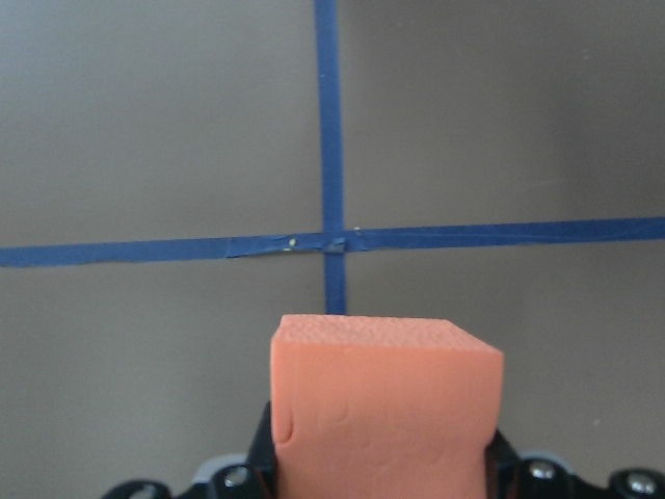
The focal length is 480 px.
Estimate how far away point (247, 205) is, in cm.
22.7
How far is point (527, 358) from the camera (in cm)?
21.6
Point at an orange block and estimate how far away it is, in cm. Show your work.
Pixel: (387, 402)
Opposite edges: (272, 406), (499, 406)
Size in the image = 499 - 272 = 227 px
Physical size ≈ 5.6 cm
Distance = focal length × physical size / size in the image = 480 × 5.6 / 227 = 11.8 cm
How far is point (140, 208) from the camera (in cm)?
23.0
